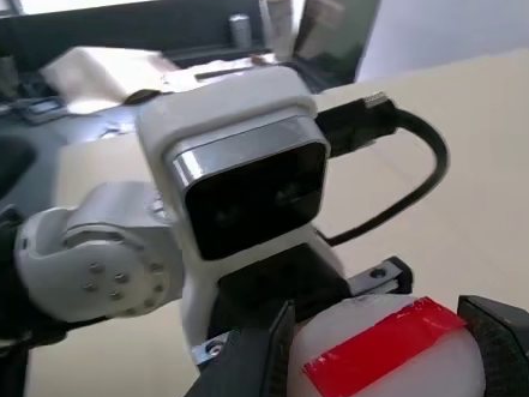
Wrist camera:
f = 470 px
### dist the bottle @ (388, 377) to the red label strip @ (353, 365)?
0.7 centimetres

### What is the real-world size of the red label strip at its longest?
3.1 centimetres

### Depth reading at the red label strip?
8.7 centimetres

